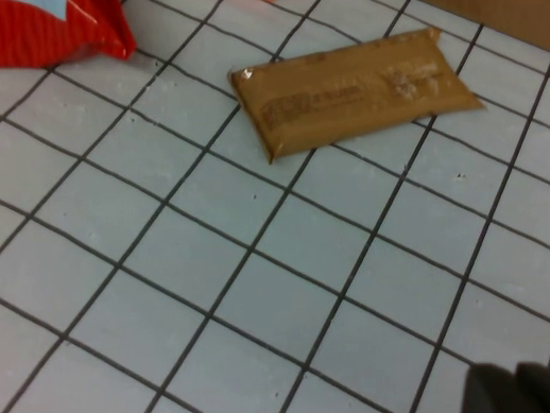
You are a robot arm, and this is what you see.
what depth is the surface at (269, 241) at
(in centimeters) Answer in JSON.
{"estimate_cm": 30.2}
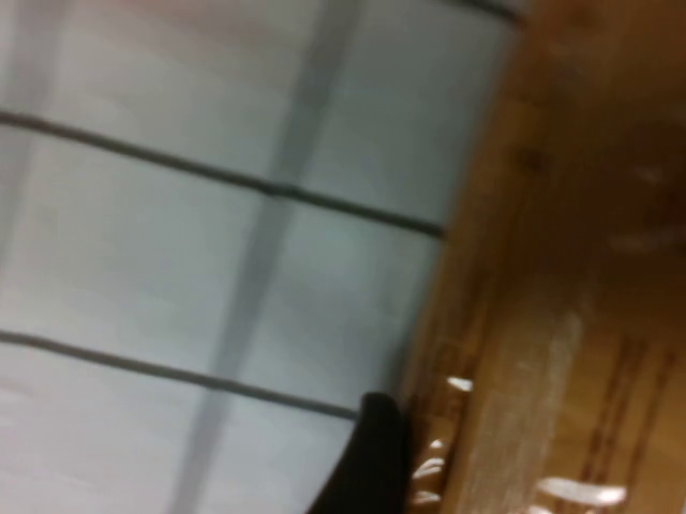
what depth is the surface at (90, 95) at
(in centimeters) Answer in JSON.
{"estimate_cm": 12.1}
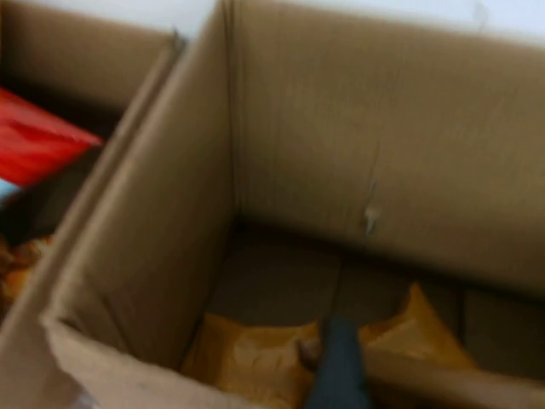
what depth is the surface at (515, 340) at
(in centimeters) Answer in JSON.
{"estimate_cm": 38.0}
